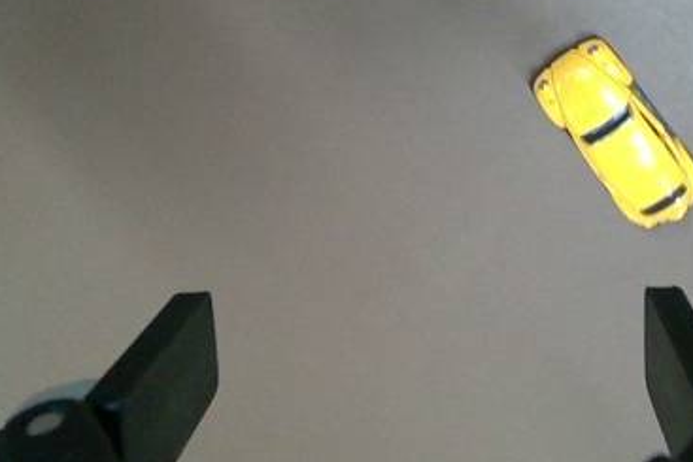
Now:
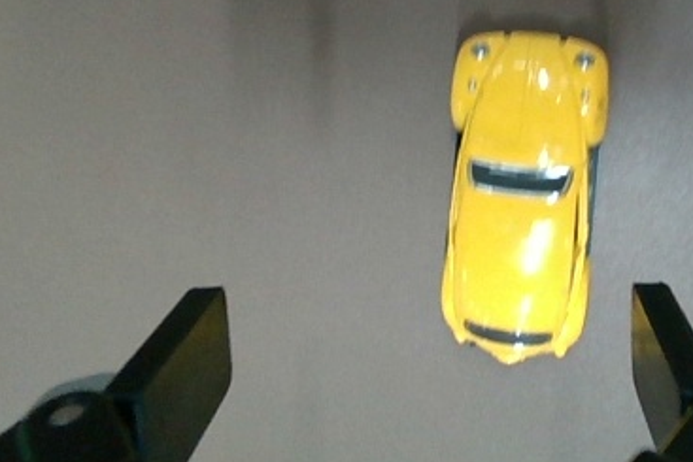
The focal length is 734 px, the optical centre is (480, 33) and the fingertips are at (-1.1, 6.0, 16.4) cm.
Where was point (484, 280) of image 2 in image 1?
[632, 183]
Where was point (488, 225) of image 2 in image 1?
[612, 157]
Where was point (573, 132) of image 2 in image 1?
[613, 85]
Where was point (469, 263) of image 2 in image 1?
[619, 182]
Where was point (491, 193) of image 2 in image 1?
[601, 142]
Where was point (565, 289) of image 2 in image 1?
[672, 159]
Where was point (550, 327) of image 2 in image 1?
[679, 180]
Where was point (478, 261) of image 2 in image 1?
[622, 177]
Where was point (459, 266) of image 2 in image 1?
[616, 187]
